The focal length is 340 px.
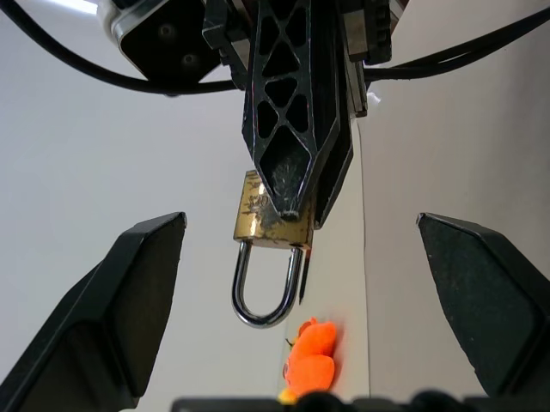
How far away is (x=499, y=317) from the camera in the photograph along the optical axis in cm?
6.8

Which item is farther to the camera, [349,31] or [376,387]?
[376,387]

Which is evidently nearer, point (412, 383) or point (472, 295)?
point (472, 295)

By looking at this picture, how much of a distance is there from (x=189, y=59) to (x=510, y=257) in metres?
0.150

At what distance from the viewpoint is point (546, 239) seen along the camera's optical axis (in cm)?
16.6

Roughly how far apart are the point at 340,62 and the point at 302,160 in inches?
1.42

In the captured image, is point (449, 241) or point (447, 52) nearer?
point (449, 241)

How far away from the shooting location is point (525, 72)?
0.713 feet

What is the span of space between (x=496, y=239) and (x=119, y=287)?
0.082 metres

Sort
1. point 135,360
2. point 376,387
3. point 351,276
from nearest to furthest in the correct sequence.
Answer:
1. point 135,360
2. point 376,387
3. point 351,276

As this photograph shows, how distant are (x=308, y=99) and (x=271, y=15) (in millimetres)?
32

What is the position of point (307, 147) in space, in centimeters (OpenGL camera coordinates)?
(0.9, 1.6, -8.9)

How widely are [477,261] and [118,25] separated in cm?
15.5

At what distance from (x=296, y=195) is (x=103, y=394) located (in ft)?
0.201

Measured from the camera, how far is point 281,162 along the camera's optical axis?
93mm

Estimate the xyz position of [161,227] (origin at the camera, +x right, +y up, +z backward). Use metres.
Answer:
(-0.028, -0.005, -0.084)

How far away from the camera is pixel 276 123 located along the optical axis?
9.6 cm

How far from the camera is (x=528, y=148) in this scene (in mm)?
196

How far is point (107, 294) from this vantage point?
62mm

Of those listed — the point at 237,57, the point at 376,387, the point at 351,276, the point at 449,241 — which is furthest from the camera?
the point at 351,276

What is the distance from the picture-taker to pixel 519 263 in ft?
0.228

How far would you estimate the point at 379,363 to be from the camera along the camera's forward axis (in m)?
0.298

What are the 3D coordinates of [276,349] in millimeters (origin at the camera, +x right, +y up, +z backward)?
(6, -291, -682)
